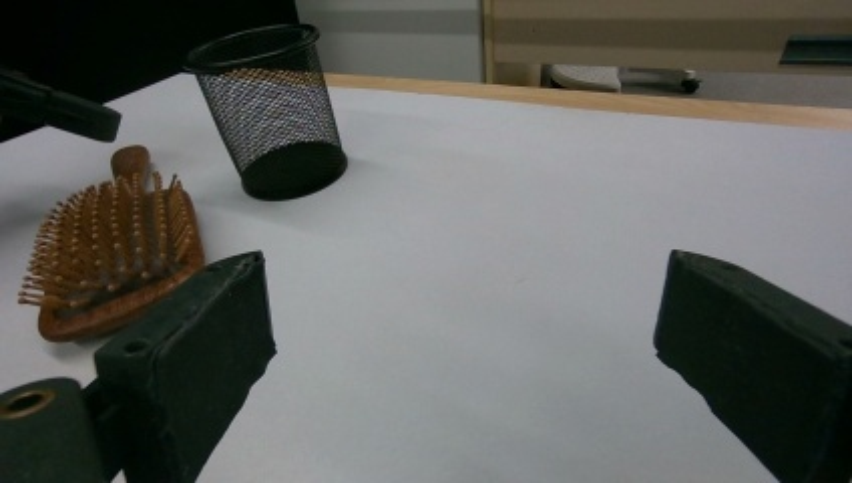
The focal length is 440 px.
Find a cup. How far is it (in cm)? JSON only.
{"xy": [270, 111], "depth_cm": 28.1}
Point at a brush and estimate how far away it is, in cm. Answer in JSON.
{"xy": [115, 250], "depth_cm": 23.5}
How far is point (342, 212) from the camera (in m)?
0.290
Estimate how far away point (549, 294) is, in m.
0.211
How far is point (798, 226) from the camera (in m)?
0.228
